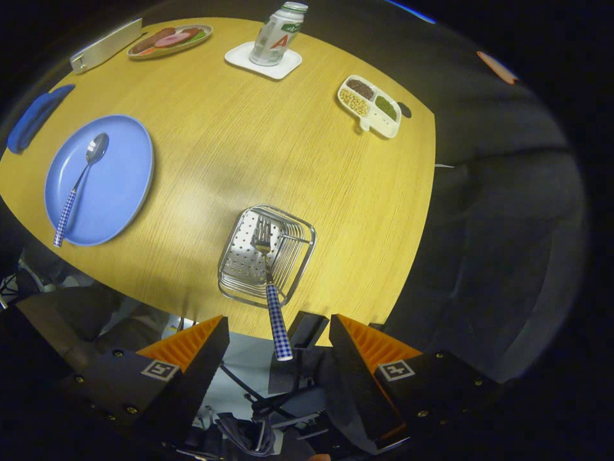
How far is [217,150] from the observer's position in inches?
9.71

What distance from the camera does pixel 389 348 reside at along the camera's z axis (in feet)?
0.301

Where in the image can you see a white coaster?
(243, 60)

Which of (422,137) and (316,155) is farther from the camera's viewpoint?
(422,137)

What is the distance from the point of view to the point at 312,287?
0.321 metres

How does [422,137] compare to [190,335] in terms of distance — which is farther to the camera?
[422,137]

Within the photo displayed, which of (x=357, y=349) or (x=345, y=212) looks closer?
(x=357, y=349)

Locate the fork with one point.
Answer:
[271, 284]

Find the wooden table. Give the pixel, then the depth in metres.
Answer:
[254, 147], 0.267 metres

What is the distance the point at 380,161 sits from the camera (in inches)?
14.27

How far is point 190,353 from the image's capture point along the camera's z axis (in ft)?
0.256

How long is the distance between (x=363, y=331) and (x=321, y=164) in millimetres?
272

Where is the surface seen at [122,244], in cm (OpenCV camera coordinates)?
(-24.1, 1.8, 19.7)

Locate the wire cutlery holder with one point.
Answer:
(240,260)

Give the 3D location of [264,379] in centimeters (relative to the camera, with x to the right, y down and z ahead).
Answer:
(-22.9, 104.7, 95.6)

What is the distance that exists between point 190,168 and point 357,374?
0.968 feet

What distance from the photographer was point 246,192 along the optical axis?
0.268 metres

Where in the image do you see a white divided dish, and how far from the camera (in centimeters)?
(369, 106), 33.4 centimeters

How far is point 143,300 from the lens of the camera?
0.689 feet

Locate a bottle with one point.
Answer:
(278, 34)

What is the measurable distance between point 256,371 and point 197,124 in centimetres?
132.6

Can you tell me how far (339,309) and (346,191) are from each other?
233 mm

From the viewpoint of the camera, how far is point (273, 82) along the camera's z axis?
26.9 centimetres
